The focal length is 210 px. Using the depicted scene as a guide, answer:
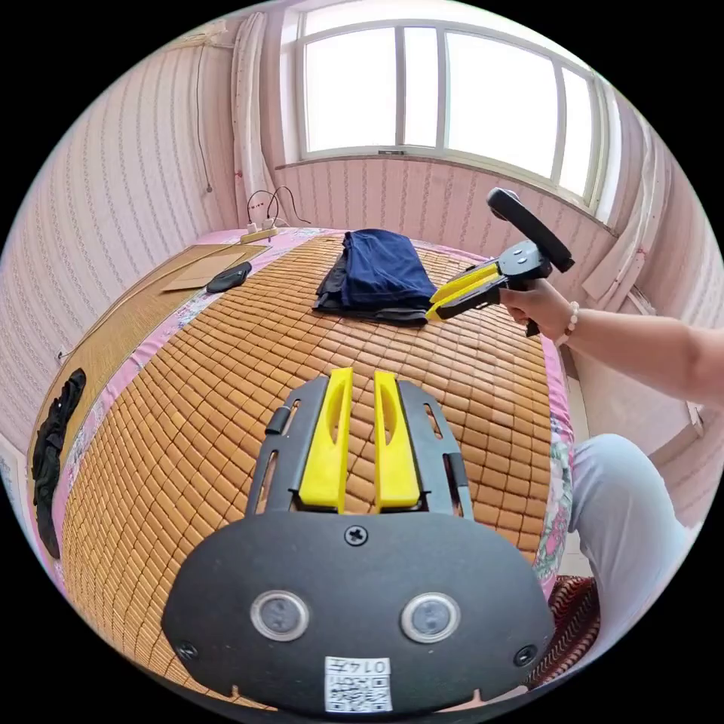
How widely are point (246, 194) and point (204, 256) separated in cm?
78.2

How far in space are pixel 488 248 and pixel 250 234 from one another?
1.359m

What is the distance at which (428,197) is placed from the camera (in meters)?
0.989

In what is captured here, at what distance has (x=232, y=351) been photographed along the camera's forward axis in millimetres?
387

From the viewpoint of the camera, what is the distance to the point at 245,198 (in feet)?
3.821

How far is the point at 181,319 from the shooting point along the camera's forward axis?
18.83 inches

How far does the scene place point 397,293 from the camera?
0.421 metres

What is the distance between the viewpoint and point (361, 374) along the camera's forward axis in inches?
13.68

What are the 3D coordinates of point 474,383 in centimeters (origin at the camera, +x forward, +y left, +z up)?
(33.1, -18.8, -2.3)

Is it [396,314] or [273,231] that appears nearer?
[396,314]

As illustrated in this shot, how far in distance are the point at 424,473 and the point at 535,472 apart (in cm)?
30.9

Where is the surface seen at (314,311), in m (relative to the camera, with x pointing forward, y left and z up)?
(0.456, 0.112, 0.129)

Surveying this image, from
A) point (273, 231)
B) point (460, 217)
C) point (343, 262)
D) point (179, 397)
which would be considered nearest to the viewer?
point (179, 397)

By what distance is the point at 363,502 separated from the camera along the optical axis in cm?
22.7

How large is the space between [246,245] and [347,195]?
808 mm

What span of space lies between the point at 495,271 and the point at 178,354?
63.9cm

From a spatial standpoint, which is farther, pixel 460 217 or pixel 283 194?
pixel 283 194

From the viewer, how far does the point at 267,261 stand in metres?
0.666

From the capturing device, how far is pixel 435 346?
1.266ft

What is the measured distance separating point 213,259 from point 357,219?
0.980m

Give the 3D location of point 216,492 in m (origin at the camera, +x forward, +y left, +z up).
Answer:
(0.224, 0.206, -0.171)

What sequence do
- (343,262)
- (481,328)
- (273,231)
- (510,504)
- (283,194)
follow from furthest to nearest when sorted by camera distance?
(283,194) > (273,231) > (343,262) > (481,328) > (510,504)

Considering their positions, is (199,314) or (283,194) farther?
(283,194)
